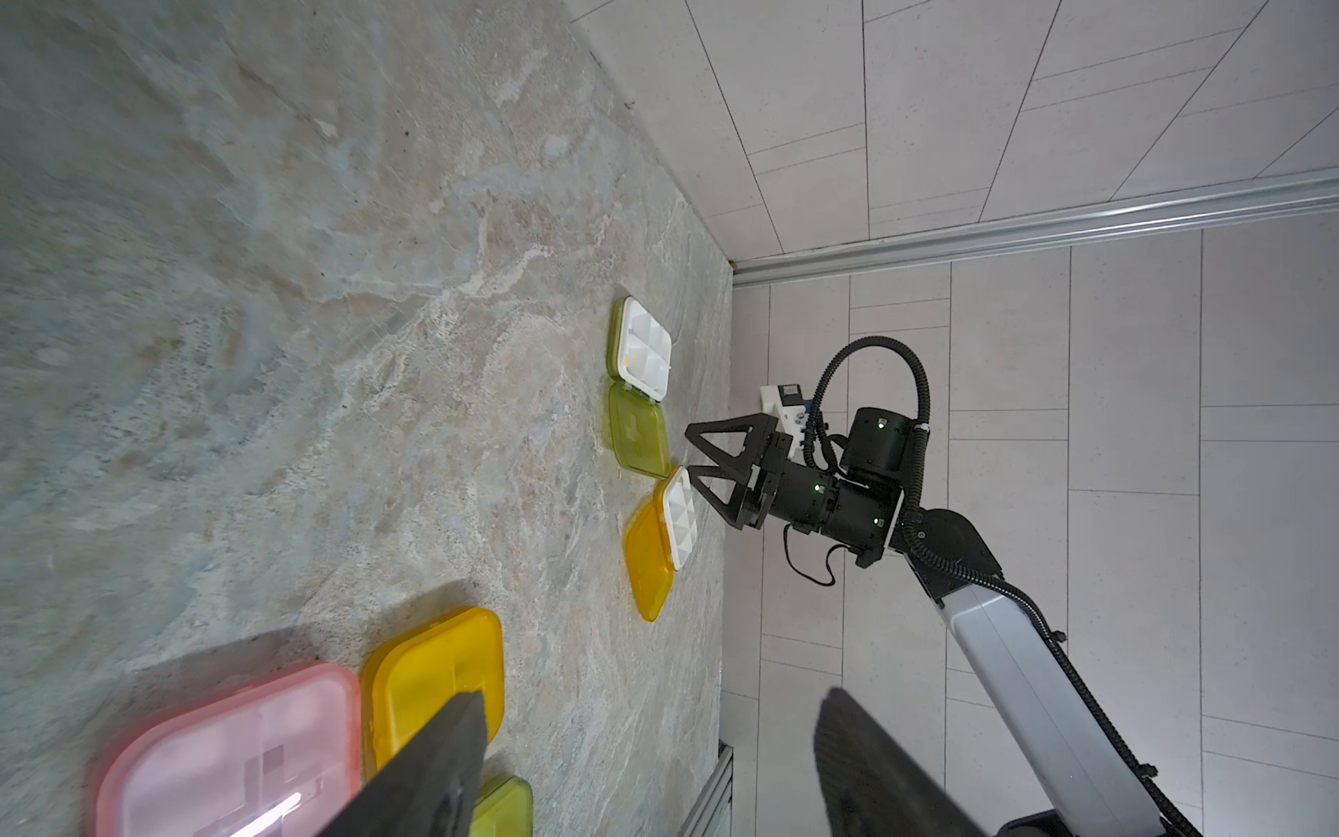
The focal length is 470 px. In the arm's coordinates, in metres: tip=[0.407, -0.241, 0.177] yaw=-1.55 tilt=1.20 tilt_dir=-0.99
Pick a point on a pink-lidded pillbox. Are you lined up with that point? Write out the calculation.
Pink-lidded pillbox: pixel (232, 760)
Spot straight below the gripper: (237, 607)
Gap right in the picture ≈ 0.000 m
Gap up in the picture ≈ -0.048 m
Picture right, in the arm's axes = (cos(yaw), sin(yaw)) = (cos(-1.55), sin(-1.55)) = (0.021, -1.000)
Picture up, in the arm's axes = (-sin(yaw), cos(yaw)) = (1.000, 0.021)
Move = gap right * picture right + gap up * picture up = 0.000 * (0.021, -1.000) + (-0.048) * (1.000, 0.021) = (-0.048, -0.001) m
Goal = tip + move = (0.407, -0.241) + (-0.048, -0.001) = (0.359, -0.242) m
Distance to move = sqrt((-0.048)^2 + (-0.001)^2) = 0.048 m
Lined up (within 0.02 m)? 0.048 >= 0.02, so no
